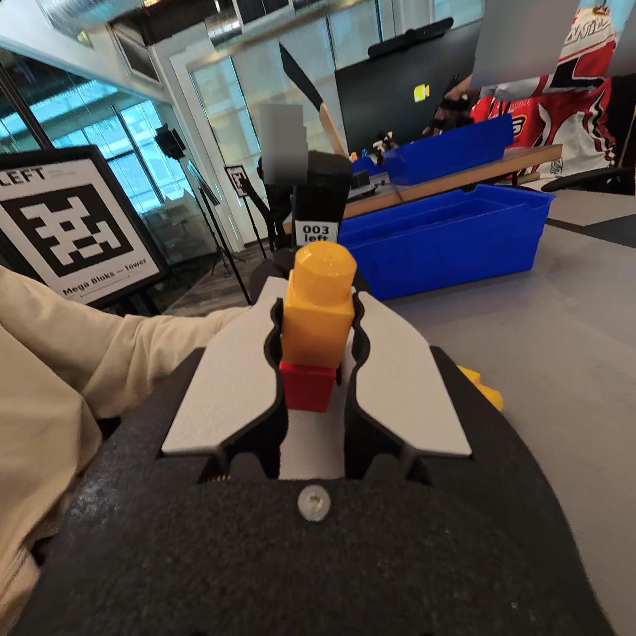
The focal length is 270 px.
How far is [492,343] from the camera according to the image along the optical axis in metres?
0.292

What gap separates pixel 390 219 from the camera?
0.557 metres

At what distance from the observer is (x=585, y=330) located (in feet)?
0.898

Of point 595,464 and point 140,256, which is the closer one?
point 595,464

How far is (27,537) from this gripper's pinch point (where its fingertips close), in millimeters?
419

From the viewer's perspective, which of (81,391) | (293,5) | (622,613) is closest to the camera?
(622,613)

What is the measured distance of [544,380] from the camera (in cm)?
23.7

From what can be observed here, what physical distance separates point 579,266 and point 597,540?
1.206 feet

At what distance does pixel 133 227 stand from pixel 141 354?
0.379 m

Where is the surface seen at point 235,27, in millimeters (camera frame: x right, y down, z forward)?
(-1019, -3583, 3289)

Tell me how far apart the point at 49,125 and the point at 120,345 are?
16.692 feet

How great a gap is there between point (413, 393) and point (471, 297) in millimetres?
363

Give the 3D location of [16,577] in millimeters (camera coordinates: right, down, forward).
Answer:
(-285, 245, 252)

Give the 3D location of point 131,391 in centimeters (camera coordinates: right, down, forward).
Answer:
(-29.9, 11.7, 42.8)

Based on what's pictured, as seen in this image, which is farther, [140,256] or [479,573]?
[140,256]

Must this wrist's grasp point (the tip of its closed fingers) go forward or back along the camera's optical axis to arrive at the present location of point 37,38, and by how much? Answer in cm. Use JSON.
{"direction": "forward", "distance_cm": 211.5}

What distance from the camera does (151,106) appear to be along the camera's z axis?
12.850 ft

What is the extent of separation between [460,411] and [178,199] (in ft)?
16.704

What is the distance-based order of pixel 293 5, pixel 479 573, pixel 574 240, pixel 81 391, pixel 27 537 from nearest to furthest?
pixel 479 573 → pixel 27 537 → pixel 81 391 → pixel 574 240 → pixel 293 5

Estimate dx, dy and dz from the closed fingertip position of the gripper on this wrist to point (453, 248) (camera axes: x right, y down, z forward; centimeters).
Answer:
(19.3, -8.9, 23.4)

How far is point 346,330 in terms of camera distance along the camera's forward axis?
12.2cm

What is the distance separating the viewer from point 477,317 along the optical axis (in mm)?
338

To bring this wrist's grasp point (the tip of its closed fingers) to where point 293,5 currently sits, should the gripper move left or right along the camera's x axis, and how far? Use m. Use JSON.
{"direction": "left", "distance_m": 0.289}

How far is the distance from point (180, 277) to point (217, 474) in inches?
175.35

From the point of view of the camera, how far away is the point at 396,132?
336.2 centimetres

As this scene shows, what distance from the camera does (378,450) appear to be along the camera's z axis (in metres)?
0.070
